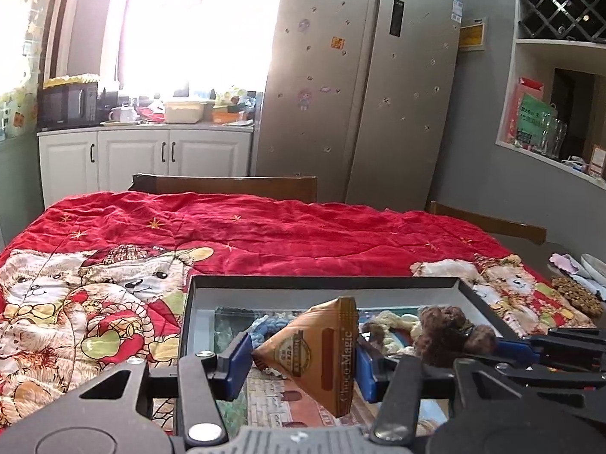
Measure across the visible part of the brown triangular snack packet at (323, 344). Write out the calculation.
Real size ≈ 4.8 cm
Edge pixels: (298, 385), (354, 298)
Apparent size = sqrt((354 - 298)^2 + (385 - 298)^2) = 103 px
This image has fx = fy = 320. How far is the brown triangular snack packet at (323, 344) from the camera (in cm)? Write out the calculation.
Depth = focal length * real size / apparent size = 320 * 4.8 / 103 = 14.9 cm
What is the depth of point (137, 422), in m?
0.058
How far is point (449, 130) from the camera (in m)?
1.450
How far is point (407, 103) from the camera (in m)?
1.331
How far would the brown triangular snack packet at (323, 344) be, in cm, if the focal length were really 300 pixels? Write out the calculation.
Depth = focal length * real size / apparent size = 300 * 4.8 / 103 = 14.0 cm
